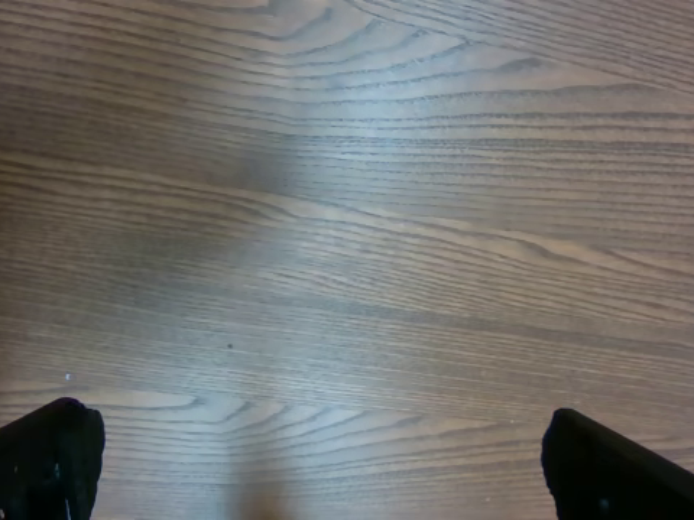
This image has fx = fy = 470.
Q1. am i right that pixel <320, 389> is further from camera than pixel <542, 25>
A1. yes

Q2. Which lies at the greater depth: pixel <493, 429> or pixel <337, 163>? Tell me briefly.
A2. I'd go with pixel <493, 429>.

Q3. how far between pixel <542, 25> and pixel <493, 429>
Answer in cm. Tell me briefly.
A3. It comes to 31.6 centimetres.

